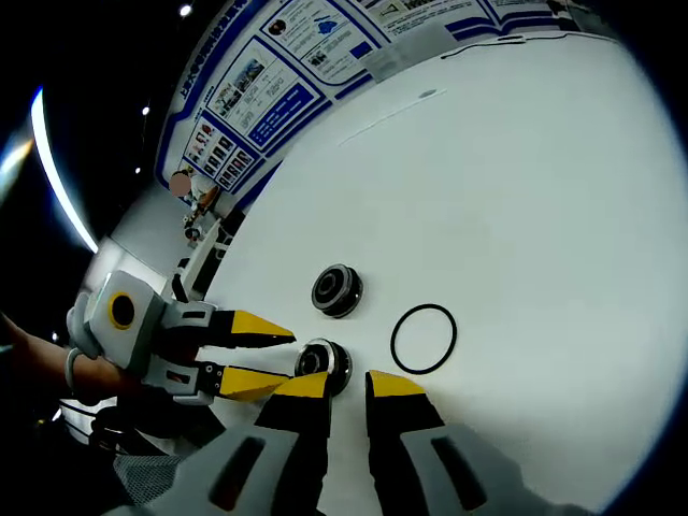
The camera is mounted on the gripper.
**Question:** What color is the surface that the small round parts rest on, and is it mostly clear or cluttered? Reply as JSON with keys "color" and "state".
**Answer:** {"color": "white", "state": "mostly clear"}

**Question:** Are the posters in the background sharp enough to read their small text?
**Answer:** No, too blurry

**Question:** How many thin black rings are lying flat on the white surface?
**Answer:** One

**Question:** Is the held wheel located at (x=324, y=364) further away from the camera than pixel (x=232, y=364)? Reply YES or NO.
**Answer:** NO

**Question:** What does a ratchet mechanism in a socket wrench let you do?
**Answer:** Turn a fastener without repositioning the wrench

